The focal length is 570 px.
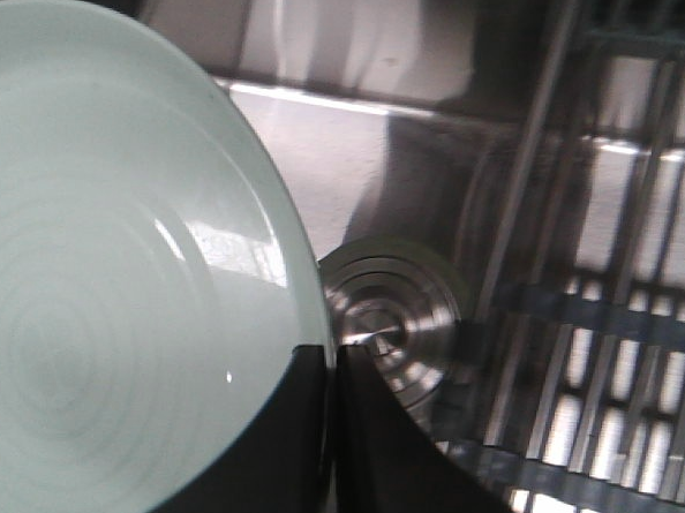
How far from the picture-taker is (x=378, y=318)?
0.390 m

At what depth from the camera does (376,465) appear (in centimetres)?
7.5

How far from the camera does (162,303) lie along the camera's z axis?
0.508 feet

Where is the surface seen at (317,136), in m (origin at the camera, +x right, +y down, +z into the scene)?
(-0.019, -0.094, 0.447)

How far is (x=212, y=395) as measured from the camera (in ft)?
0.495

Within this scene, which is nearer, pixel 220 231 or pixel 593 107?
pixel 220 231

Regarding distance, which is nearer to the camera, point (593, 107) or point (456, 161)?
point (593, 107)

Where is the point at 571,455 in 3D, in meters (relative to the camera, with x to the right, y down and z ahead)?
(0.129, 0.112, 0.329)

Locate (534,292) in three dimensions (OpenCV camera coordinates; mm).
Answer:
(118, 22, 355)

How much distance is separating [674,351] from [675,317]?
0.025 m

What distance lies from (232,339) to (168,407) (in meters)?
0.027

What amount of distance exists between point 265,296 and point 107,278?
1.89 inches

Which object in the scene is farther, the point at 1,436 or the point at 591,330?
the point at 591,330

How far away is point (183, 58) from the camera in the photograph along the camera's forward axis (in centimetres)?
12.4

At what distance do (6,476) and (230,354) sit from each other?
0.079 meters

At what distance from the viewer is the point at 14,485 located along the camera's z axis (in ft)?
0.540

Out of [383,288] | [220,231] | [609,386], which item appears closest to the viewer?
[220,231]

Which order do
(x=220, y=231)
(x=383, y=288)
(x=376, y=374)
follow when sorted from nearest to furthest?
(x=376, y=374), (x=220, y=231), (x=383, y=288)

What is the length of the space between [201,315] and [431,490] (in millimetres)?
96

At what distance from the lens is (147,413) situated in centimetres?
15.7

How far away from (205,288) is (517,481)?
25.1 centimetres

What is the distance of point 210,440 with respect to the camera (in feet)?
0.499

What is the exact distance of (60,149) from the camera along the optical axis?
16.0cm
